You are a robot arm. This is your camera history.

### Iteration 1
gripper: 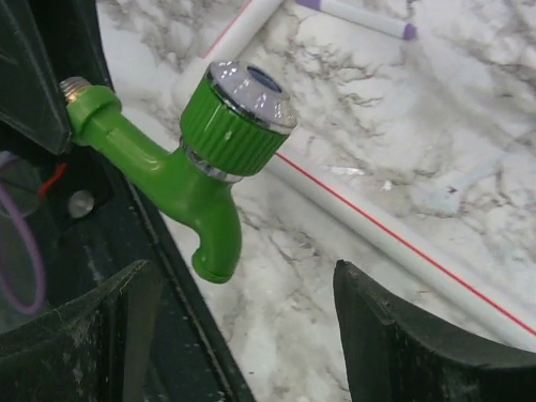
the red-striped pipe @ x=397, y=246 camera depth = 28.7 cm

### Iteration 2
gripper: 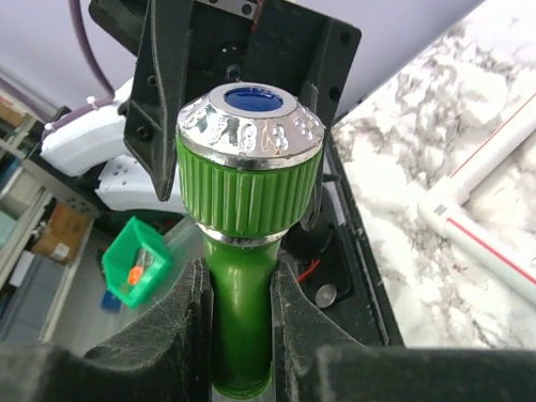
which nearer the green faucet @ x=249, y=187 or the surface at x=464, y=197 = The green faucet @ x=249, y=187
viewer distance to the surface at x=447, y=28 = 67.2 cm

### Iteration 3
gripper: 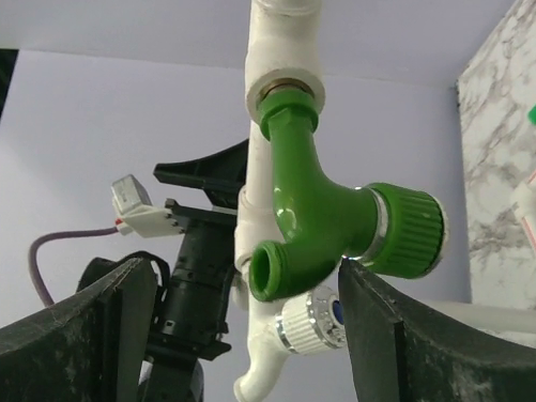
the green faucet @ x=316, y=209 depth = 15.1 cm
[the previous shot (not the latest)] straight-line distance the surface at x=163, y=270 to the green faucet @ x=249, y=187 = 76.7 cm
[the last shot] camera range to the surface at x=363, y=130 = 87.1 cm

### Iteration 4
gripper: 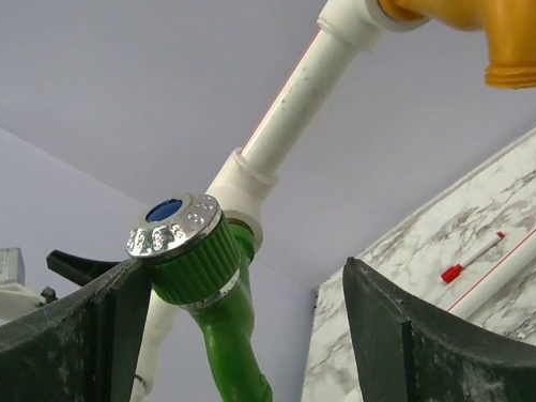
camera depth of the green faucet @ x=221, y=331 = 15.8 cm
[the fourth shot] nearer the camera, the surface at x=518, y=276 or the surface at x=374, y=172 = The surface at x=518, y=276
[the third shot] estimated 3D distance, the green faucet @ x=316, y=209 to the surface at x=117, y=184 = 30.5 cm
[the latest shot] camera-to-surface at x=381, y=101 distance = 66.4 cm
